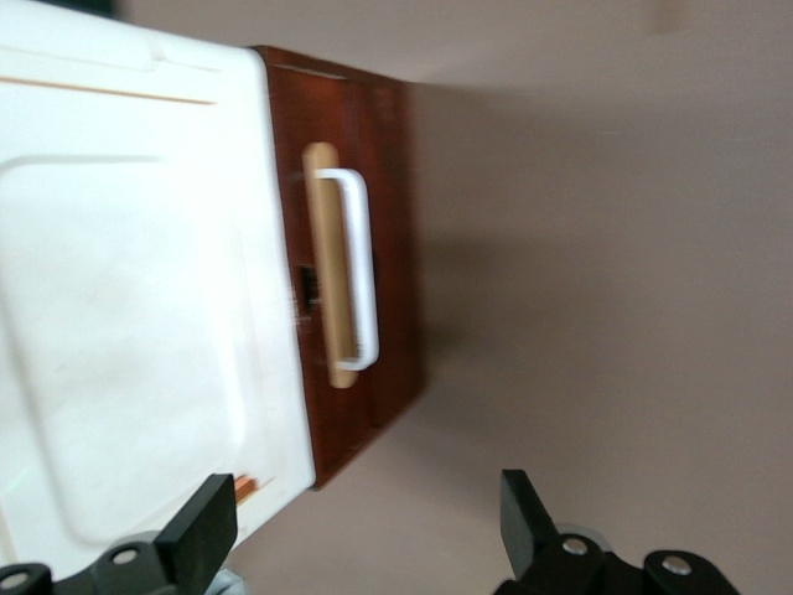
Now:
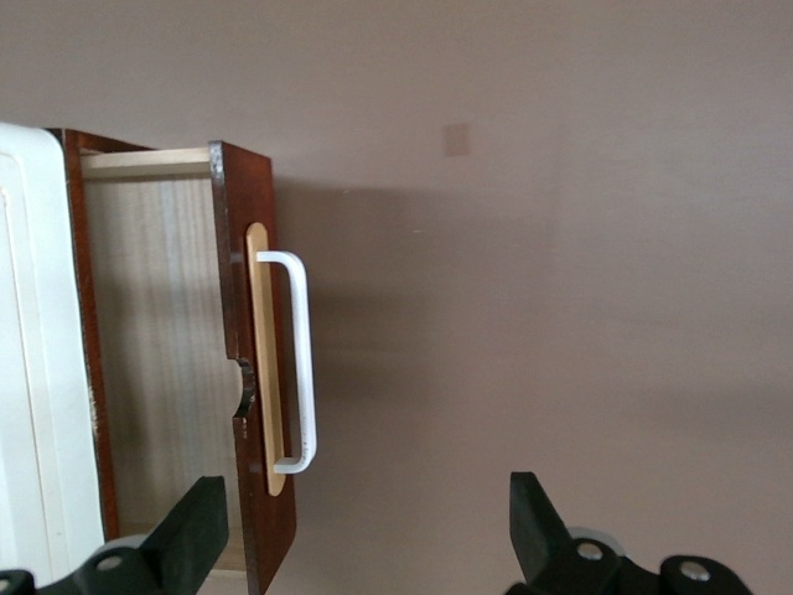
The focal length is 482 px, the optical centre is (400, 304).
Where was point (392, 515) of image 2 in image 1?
[568, 443]
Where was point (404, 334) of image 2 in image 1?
[591, 251]
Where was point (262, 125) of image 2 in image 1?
[440, 33]
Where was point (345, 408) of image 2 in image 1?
[522, 330]
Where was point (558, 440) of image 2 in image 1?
[786, 382]
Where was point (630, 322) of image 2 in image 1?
out of view
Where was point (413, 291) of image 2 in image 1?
[603, 203]
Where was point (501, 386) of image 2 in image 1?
[710, 313]
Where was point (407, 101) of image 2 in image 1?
out of view
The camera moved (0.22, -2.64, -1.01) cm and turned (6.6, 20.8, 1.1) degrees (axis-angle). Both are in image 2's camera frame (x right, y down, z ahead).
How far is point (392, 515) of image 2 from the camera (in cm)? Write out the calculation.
Same point in image 1: (568, 443)
Lens distortion: small
Corrected for the turn = (568, 443) rotated by (-6.6, -20.8, -1.1) degrees = (392, 494)
Parallax in y = 494 - 515 = -21 px
Pixels from centre = 494 - 304 = 190 px
Depth = (focal length · move down - pixels from centre · move ahead) / parallax = (482 · (-2.64) - 190 · (-1.01)) / (-21) = (-1272.48 - (-191.9)) / (-21) = -1080.58 / (-21) = 51.5 cm
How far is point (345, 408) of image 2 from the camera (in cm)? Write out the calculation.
Same point in image 1: (522, 330)
Lens distortion: small
Corrected for the turn = (522, 330) rotated by (-6.6, -20.8, -1.1) degrees = (345, 385)
Parallax in y = 385 - 408 = -23 px
Pixels from centre = 385 - 304 = 81 px
Depth = (focal length · move down - pixels from centre · move ahead) / parallax = (482 · (-2.64) - 81 · (-1.01)) / (-23) = (-1272.48 - (-81.81)) / (-23) = -1190.67 / (-23) = 51.8 cm
